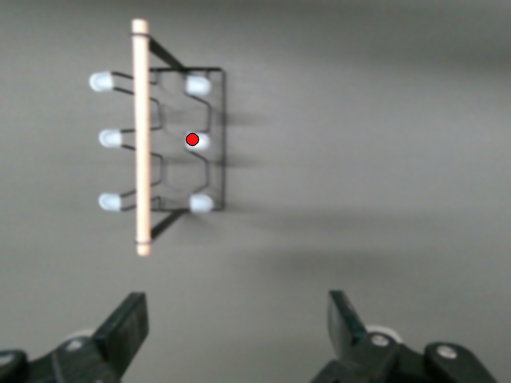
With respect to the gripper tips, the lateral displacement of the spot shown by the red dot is 0.07 meters left.
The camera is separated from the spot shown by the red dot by 0.36 meters.
